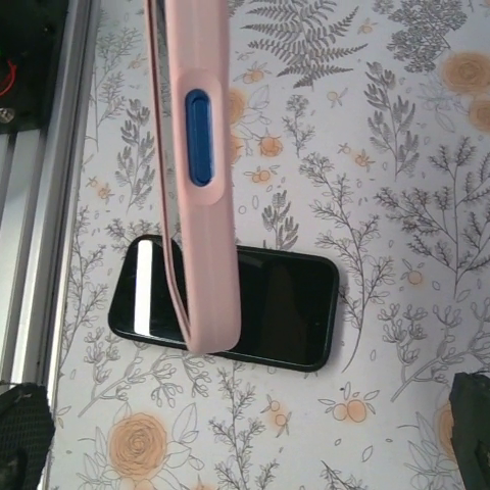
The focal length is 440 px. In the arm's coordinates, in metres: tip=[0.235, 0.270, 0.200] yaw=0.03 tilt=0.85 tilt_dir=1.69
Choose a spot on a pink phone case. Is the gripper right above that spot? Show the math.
Pink phone case: at (214, 281)
Where the gripper would land: (289, 423)
Error right in the picture: about -0.007 m
Error up in the picture: about 0.024 m
Picture right, in the arm's axes = (cos(yaw), sin(yaw)) = (cos(0.03), sin(0.03)) = (1.000, 0.030)
Picture up, in the arm's axes = (-sin(yaw), cos(yaw)) = (-0.030, 1.000)
Move = error right * picture right + error up * picture up = -0.007 * (1.000, 0.030) + 0.024 * (-0.030, 1.000) = (-0.008, 0.024) m
Target = tip + move = (0.235, 0.270) + (-0.008, 0.024) = (0.227, 0.294) m
Distance to move = sqrt((-0.008)^2 + 0.024^2) = 0.025 m
Lined up (within 0.02 m)? 0.025 >= 0.02, so no
